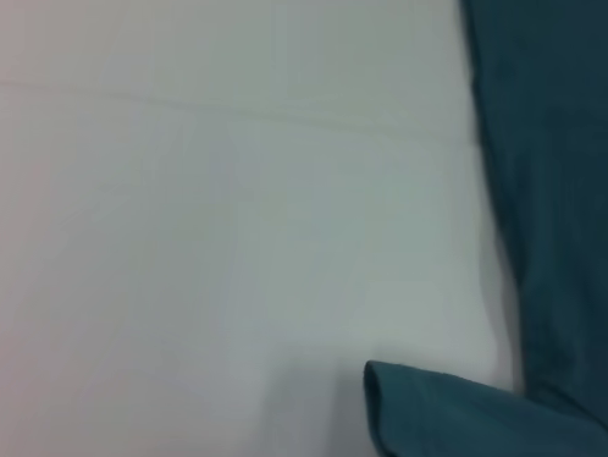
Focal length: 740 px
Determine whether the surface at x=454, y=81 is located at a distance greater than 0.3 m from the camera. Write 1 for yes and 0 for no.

1

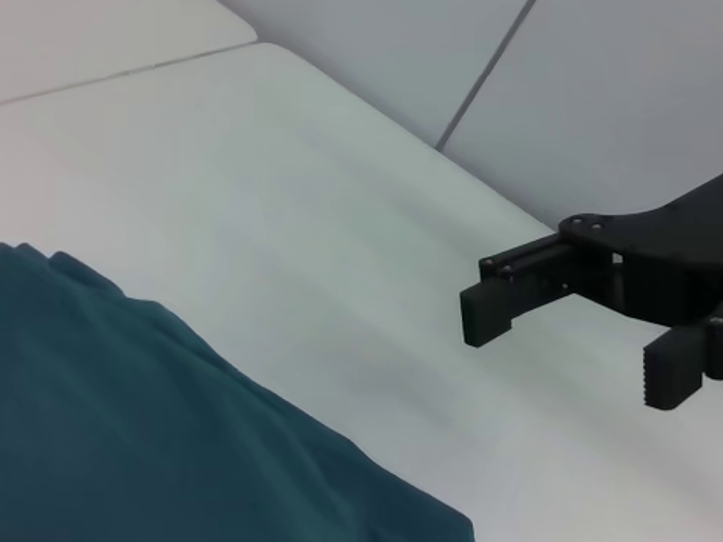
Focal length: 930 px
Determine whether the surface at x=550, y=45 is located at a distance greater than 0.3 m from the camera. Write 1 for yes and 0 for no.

1

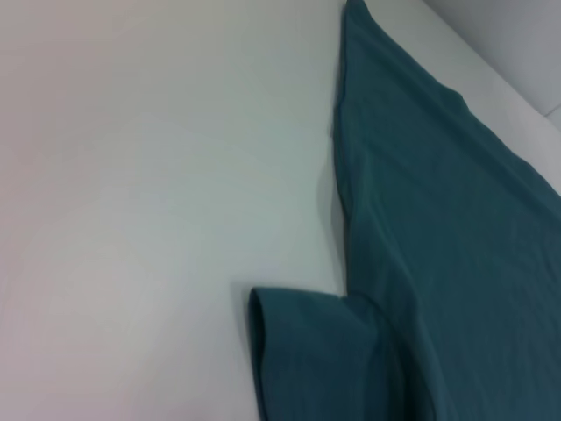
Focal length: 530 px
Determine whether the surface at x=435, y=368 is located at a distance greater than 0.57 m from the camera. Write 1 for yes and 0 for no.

0

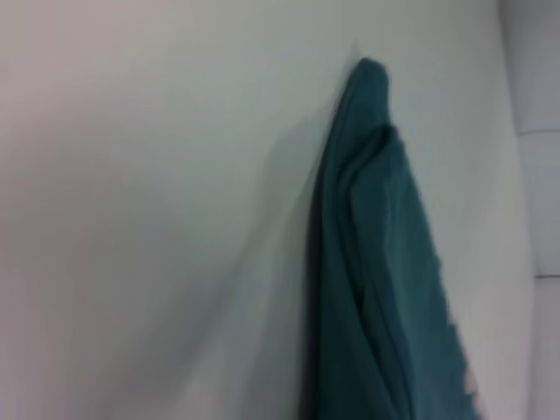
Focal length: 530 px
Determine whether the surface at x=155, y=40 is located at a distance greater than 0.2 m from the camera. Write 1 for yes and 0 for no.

0

